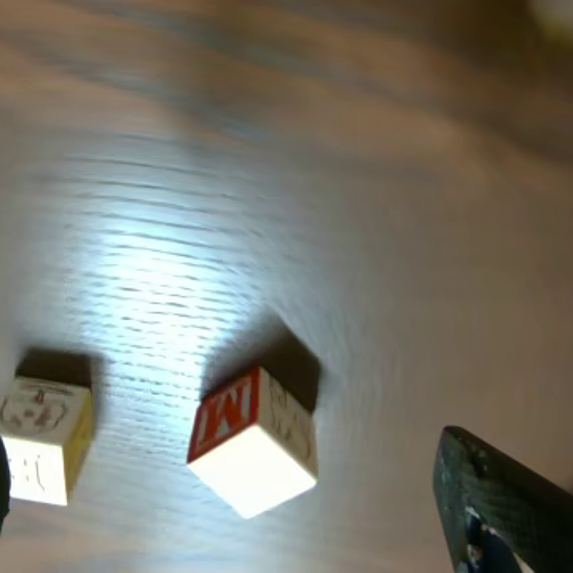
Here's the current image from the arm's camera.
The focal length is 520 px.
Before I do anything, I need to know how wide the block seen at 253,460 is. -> roughly 4.4 centimeters
